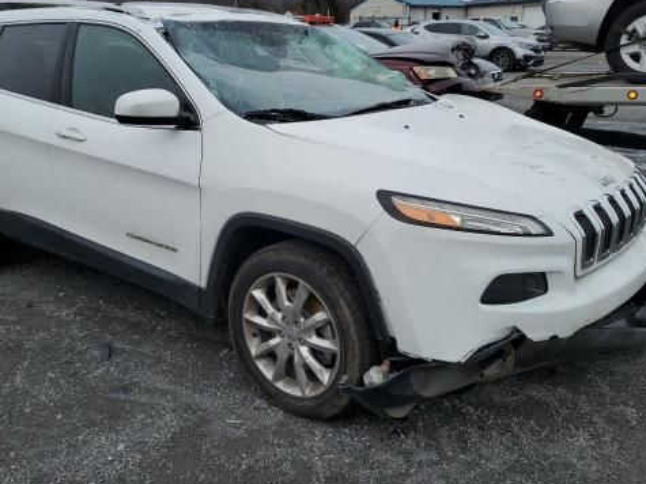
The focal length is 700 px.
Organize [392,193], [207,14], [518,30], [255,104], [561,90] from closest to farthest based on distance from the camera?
1. [392,193]
2. [255,104]
3. [207,14]
4. [561,90]
5. [518,30]

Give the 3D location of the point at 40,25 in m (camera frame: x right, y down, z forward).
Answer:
(-1.69, -1.30, 4.02)

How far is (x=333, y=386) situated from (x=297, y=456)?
0.31 metres

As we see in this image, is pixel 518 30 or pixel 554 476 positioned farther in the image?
pixel 518 30

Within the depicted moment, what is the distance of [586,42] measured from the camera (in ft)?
22.7

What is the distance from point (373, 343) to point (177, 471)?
0.91 metres

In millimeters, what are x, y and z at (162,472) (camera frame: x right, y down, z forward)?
(-620, 888, 2695)

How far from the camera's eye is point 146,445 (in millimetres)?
2853

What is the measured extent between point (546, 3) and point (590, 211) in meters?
5.07

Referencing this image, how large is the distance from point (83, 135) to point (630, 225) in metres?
2.66

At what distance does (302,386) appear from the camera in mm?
2997

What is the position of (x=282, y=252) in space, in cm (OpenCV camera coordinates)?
(-17, 4, 287)

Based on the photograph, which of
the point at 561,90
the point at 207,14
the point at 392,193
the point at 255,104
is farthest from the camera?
the point at 561,90

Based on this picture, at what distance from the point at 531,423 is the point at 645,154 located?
6.99 m

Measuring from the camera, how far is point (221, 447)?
2.85m

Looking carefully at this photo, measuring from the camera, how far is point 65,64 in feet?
12.3

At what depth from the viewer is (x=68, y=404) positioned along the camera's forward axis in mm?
3131

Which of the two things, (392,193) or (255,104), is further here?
(255,104)

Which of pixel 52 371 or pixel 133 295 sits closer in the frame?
pixel 52 371

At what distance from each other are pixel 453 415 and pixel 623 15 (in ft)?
16.5

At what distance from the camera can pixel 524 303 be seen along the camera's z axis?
101 inches

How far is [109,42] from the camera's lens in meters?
3.57

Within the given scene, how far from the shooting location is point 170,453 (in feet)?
9.21
